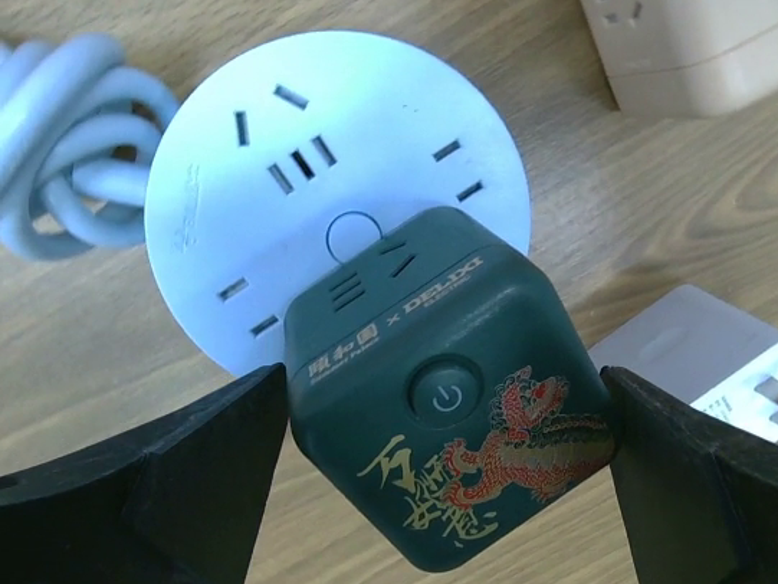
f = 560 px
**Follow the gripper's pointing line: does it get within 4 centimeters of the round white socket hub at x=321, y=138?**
no

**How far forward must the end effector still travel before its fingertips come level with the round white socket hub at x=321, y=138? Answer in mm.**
~39 millimeters

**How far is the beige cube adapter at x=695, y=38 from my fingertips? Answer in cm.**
~10.0 centimeters

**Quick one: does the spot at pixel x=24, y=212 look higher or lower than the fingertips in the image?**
higher

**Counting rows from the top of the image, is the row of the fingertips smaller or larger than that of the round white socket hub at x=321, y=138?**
larger

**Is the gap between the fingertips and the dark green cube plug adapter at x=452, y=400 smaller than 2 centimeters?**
no

